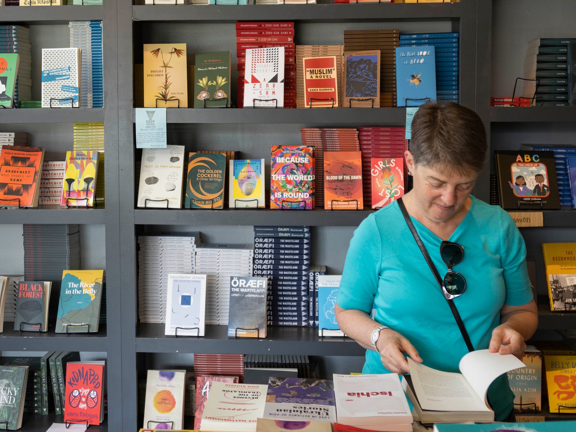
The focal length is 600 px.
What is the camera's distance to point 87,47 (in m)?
3.04

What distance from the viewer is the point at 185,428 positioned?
3.17 metres

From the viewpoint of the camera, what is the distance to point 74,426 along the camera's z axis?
301 centimetres

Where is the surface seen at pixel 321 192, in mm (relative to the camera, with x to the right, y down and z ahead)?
(170, -115, 2991)

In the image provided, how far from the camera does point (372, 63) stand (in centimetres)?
281

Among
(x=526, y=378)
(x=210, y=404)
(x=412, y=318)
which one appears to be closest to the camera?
(x=210, y=404)

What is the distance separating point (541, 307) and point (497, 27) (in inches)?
55.4

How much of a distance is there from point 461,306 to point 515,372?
106cm

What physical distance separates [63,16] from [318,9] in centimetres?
118

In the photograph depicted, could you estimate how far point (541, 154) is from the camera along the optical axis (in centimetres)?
272

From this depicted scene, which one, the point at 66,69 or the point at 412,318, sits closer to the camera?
the point at 412,318

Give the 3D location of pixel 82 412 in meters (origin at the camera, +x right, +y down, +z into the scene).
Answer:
(-0.99, 0.96, 3.03)

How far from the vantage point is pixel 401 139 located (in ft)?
9.49

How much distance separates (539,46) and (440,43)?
0.45 m

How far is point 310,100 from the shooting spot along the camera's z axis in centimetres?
286

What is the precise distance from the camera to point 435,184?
5.73ft

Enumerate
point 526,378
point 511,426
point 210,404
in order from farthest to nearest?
point 526,378, point 210,404, point 511,426

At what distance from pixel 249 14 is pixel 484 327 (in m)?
1.74

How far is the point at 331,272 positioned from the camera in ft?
10.3

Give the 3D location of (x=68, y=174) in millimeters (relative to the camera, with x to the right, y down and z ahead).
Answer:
(-1062, -202, 3030)

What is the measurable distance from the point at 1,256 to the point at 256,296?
1481mm

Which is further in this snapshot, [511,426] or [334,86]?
[334,86]
